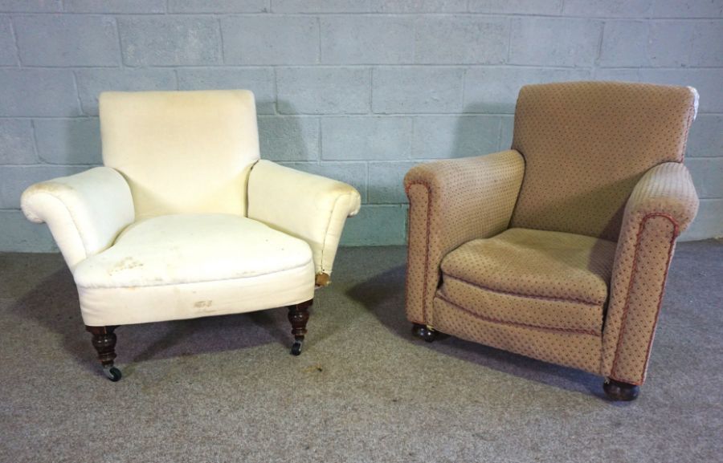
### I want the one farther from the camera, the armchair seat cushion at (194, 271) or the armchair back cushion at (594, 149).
The armchair back cushion

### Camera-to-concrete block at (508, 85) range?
2.29 metres

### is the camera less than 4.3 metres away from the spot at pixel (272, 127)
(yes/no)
Yes

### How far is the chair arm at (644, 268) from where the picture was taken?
1.32 metres

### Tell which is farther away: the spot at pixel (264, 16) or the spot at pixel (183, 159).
The spot at pixel (264, 16)

